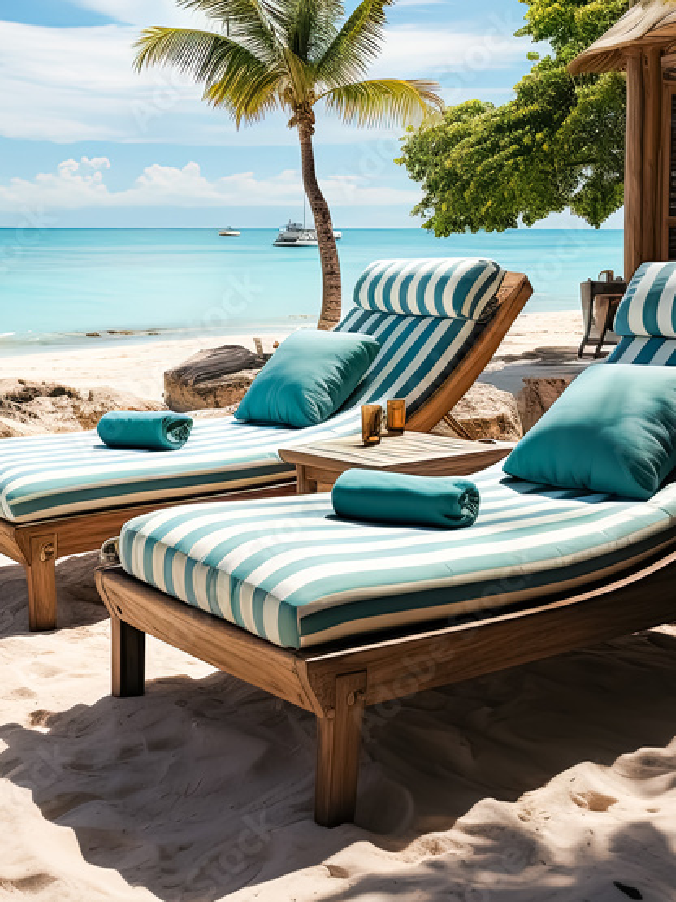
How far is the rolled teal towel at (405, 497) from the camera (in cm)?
261.7
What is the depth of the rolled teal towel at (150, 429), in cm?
400.8
